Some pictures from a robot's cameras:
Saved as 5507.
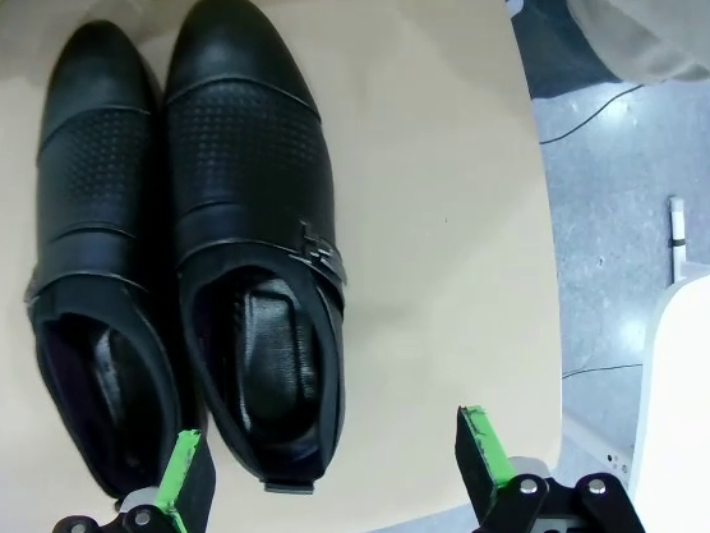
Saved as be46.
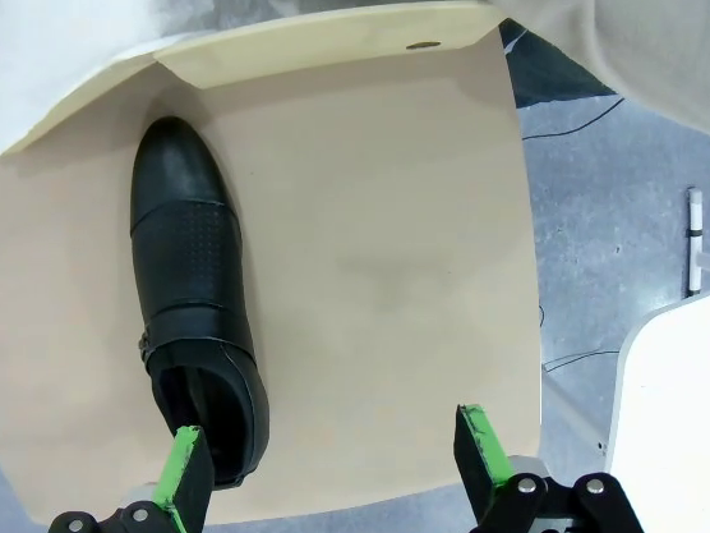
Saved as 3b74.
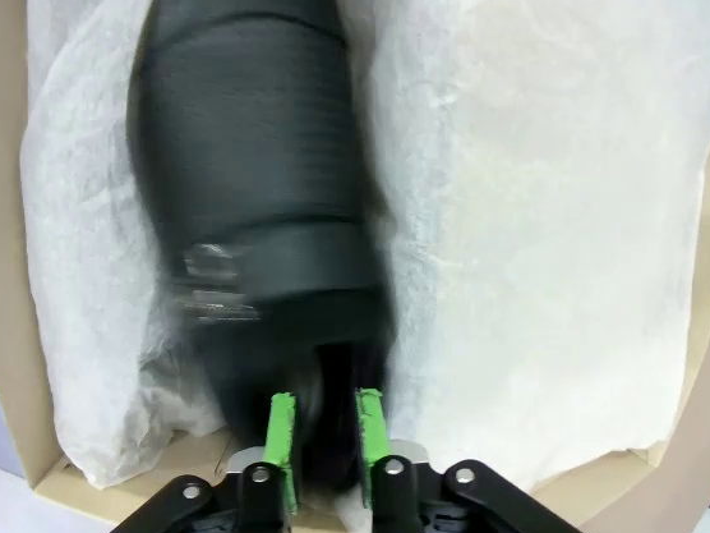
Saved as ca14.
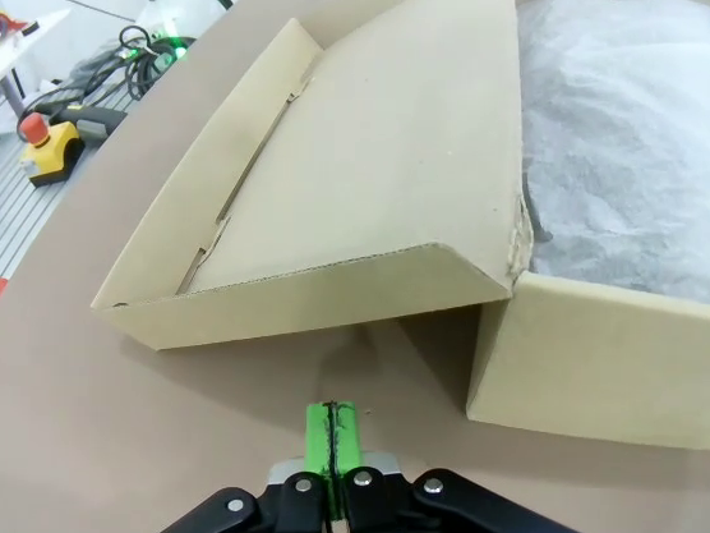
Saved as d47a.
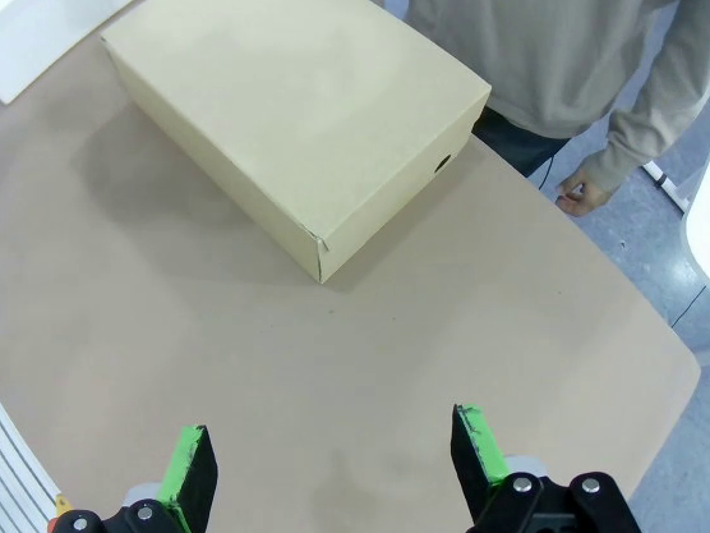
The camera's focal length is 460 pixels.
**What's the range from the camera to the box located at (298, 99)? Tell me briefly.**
0.370 m from the camera.

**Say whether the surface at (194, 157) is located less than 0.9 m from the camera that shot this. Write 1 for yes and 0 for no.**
1

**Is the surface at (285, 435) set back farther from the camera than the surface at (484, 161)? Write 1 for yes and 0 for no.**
0

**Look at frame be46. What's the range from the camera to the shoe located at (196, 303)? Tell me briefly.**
That's 0.284 m.

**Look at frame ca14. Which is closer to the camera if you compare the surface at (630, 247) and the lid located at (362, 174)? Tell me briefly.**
The surface at (630, 247), by the look of it.

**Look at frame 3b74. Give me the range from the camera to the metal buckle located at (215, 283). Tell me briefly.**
Estimated at 0.130 m.

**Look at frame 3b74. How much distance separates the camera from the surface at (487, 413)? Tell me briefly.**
Estimated at 0.181 m.

